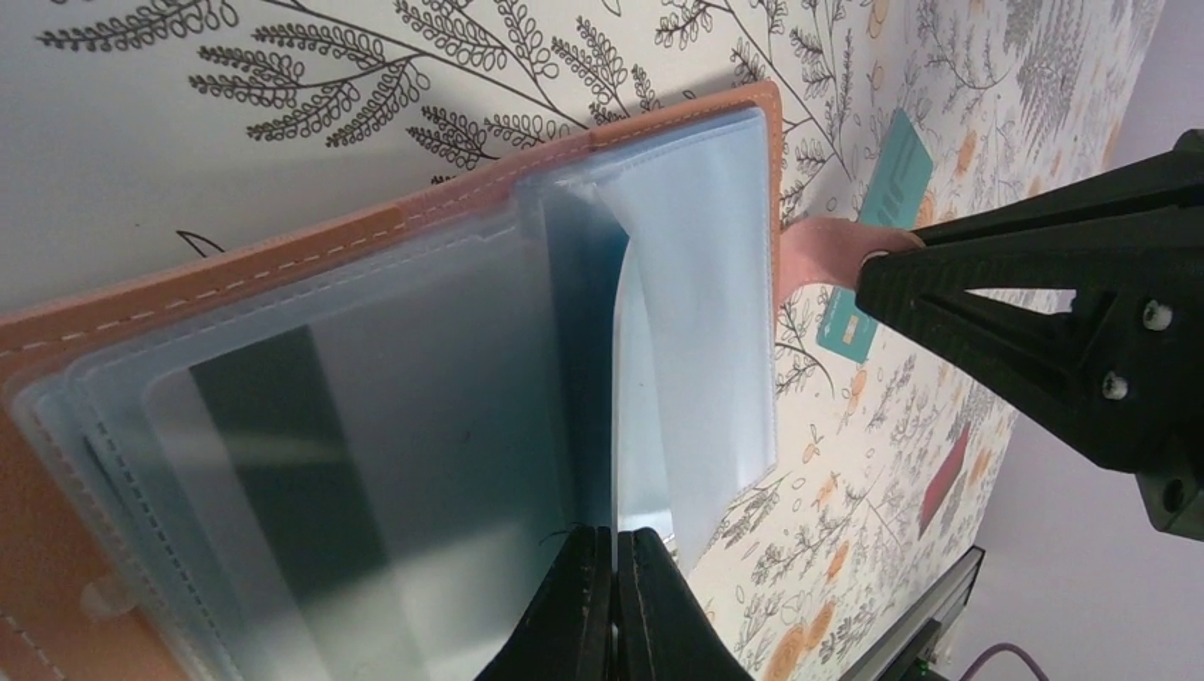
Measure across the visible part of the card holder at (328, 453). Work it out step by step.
Real size ≈ 13.9 cm
Opposite edges: (122, 576), (771, 315)
Apparent size = √((771 - 122)² + (576 - 315)²) = 700 px
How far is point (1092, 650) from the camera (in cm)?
66.7
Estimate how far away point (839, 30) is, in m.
0.17
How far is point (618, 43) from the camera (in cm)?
11.0
